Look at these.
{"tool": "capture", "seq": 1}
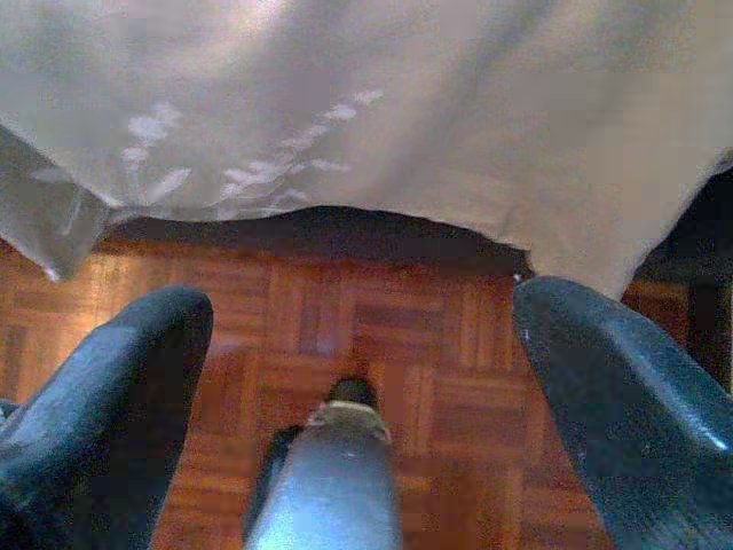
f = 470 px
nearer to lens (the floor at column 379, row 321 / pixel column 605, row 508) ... pixel column 605, row 508
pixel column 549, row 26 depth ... 17.9 cm
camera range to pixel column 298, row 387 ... 65.8 cm
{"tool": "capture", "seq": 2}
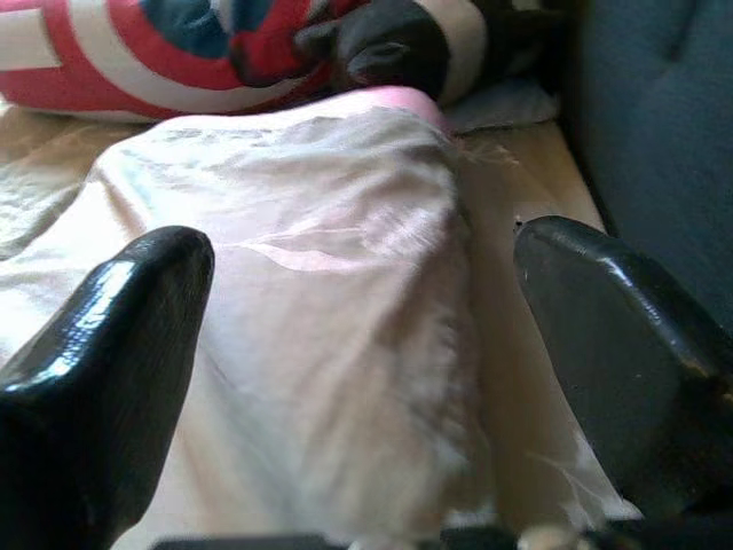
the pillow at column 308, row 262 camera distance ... 29.3 cm
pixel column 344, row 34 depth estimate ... 54.1 cm
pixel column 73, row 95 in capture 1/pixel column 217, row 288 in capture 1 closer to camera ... pixel column 73, row 95 in capture 1
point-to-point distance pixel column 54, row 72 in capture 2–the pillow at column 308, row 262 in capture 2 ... 61.6 cm
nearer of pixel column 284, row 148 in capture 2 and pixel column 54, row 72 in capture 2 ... pixel column 284, row 148 in capture 2
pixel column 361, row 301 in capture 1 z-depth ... 66.4 cm
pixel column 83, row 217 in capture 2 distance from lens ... 39.6 cm
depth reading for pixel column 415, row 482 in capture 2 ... 18.9 cm
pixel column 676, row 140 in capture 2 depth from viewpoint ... 33.9 cm
